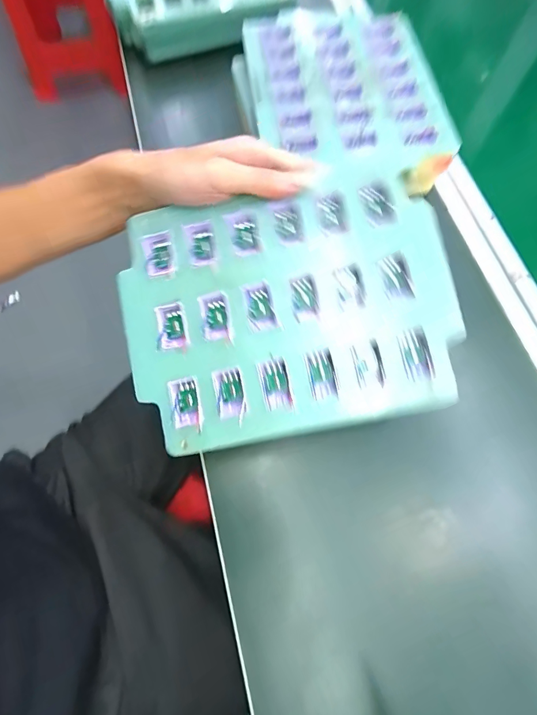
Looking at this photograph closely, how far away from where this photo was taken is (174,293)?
268 millimetres

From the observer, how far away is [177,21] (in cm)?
42.9

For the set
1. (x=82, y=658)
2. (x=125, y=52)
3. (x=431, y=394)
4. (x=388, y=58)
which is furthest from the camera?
(x=125, y=52)

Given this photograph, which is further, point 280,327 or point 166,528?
point 166,528

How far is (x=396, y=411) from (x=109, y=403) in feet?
1.310

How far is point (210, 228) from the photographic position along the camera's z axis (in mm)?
274

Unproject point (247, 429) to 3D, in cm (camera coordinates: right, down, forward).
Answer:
(-1.4, 4.9, 25.6)

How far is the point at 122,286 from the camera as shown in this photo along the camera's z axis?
0.900 feet

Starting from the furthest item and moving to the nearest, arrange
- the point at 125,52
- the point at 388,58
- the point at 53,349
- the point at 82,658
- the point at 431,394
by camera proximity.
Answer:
1. the point at 53,349
2. the point at 125,52
3. the point at 388,58
4. the point at 82,658
5. the point at 431,394

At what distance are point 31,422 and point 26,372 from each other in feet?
0.462

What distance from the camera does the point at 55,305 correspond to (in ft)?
3.468

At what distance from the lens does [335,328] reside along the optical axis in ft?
0.851

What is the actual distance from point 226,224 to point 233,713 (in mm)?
485

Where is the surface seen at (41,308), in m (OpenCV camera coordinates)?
(-0.646, -0.139, 1.061)

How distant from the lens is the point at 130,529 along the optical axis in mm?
434

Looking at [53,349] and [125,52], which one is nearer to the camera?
[125,52]

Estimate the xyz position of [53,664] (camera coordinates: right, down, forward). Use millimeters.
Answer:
(-181, 260, 315)

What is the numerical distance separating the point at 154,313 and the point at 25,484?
0.920 ft

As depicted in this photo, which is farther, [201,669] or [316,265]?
[201,669]

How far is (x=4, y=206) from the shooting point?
0.284 meters

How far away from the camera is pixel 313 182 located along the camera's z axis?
0.867 ft

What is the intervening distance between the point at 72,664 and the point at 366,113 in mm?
559

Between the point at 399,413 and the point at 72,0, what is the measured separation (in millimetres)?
1931
